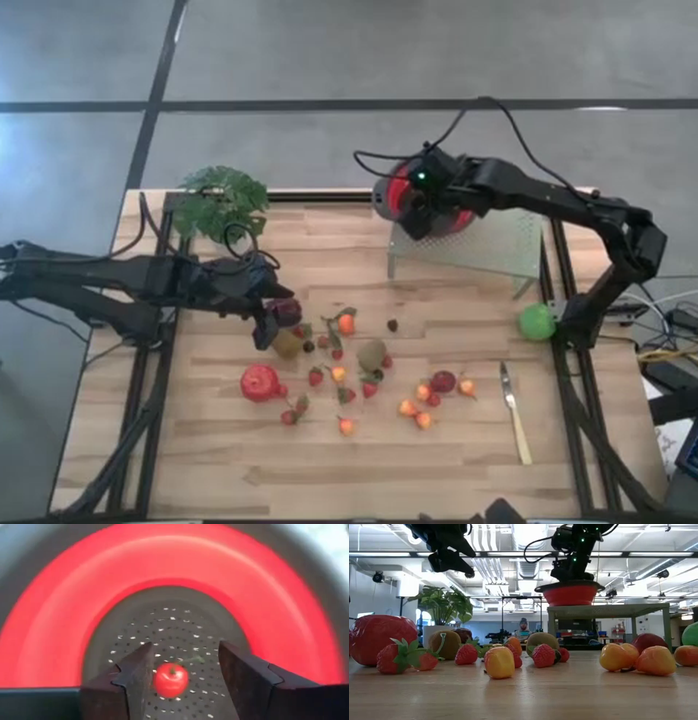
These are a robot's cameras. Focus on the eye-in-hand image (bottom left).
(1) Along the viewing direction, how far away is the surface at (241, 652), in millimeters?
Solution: The camera is separated from the surface at (241, 652) by 86 millimeters.
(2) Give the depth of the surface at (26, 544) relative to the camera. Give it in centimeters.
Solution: The distance between the lens and the surface at (26, 544) is 7.2 centimeters.
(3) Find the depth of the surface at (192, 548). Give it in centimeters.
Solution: The surface at (192, 548) has a depth from the camera of 12.3 centimeters.
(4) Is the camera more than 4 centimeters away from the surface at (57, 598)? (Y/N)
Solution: Y
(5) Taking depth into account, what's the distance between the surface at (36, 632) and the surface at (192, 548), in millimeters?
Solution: As the crow flies, the surface at (36, 632) to the surface at (192, 548) is 105 millimeters.
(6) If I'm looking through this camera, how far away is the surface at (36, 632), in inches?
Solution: The depth of the surface at (36, 632) is 3.4 inches.
